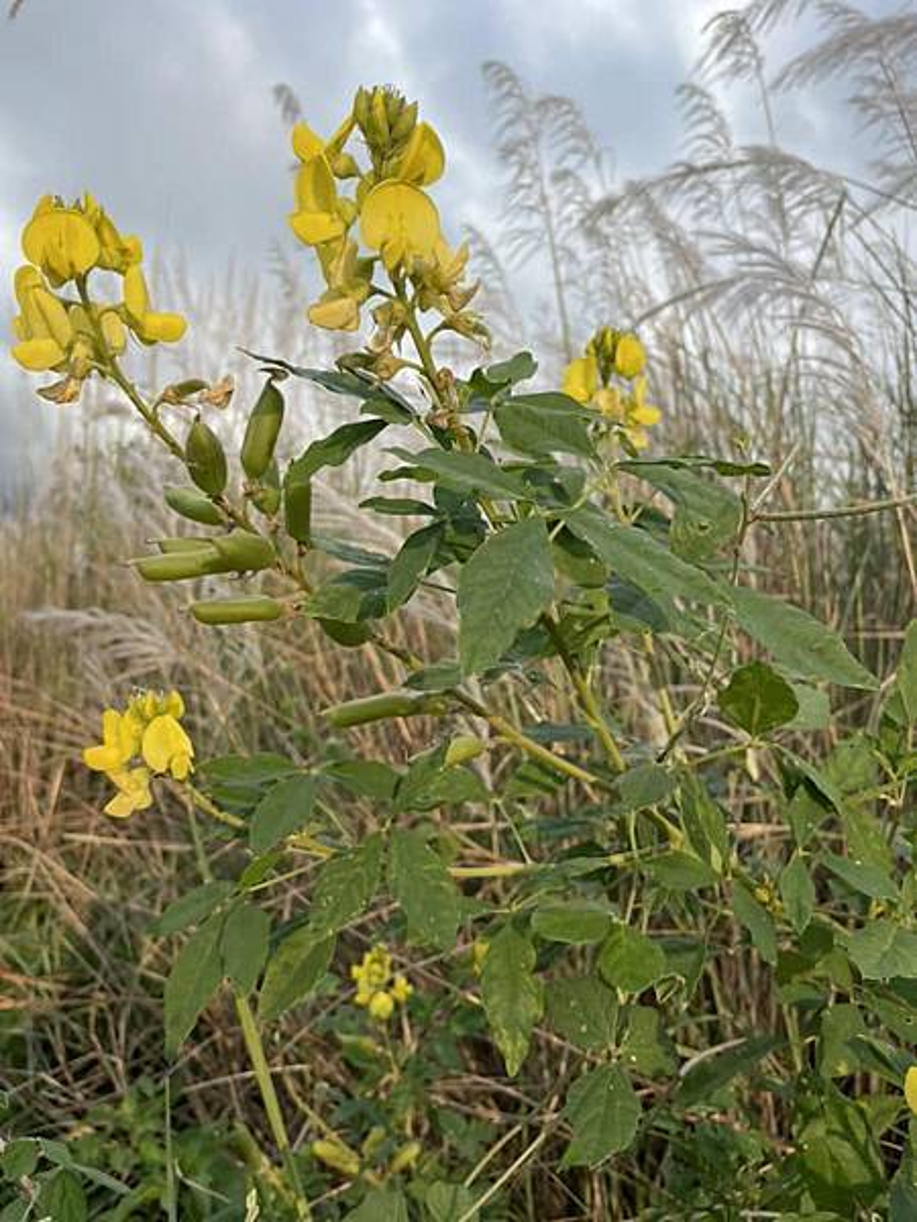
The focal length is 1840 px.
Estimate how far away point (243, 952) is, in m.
0.57
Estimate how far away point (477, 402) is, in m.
0.56
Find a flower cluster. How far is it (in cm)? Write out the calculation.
Position in the image: (380, 223)
Edge pixels: (357, 92), (396, 369)
Apparent size = √((396 - 357)² + (369 - 92)²) = 280 px
Physical size ≈ 8.3 cm
Depth = focal length × physical size / apparent size = 1840 × 8.3 / 280 = 54.5 cm
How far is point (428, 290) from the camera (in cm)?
55.6
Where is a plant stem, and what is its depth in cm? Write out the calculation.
Position in the image: (272, 1100)
Edge pixels: (237, 992), (306, 1220)
Apparent size = √((306 - 237)² + (1220 - 992)²) = 238 px
Physical size ≈ 9.5 cm
Depth = focal length × physical size / apparent size = 1840 × 9.5 / 238 = 73.4 cm
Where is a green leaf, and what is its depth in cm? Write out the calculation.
Position in the image: (644, 561)
Edge pixels: (569, 516), (726, 605)
Apparent size = √((726 - 569)² + (605 - 516)²) = 180 px
Physical size ≈ 4.9 cm
Depth = focal length × physical size / apparent size = 1840 × 4.9 / 180 = 50.1 cm
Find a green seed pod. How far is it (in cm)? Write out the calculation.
Position in the image: (380, 709)
Edge pixels: (322, 715), (445, 701)
Apparent size = √((445 - 322)² + (715 - 701)²) = 124 px
Physical size ≈ 3.9 cm
Depth = focal length × physical size / apparent size = 1840 × 3.9 / 124 = 57.9 cm
